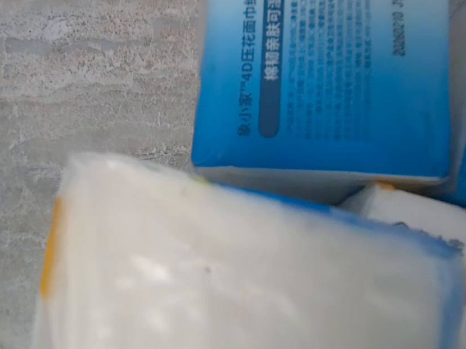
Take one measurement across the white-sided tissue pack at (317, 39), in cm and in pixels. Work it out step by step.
Actual span ≈ 8.8 cm
Edges: (205, 39), (447, 39)
Span in pixels = 447 - 205 = 242 px
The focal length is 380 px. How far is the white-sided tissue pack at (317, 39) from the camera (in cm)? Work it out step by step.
Depth = focal length · actual span / span in pixels = 380 · 8.8 / 242 = 13.8 cm
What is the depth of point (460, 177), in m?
0.129
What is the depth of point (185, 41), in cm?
21.5
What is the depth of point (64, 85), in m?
0.218
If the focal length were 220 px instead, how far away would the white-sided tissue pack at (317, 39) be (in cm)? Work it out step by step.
Depth = focal length · actual span / span in pixels = 220 · 8.8 / 242 = 8.0 cm
